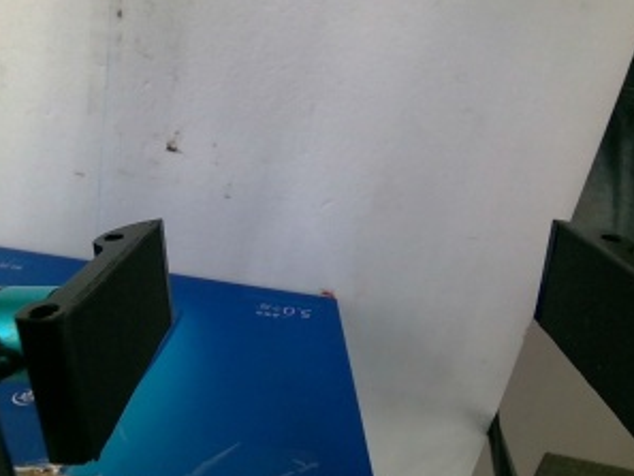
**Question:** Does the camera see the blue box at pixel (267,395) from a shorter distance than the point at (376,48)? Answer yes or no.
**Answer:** Yes

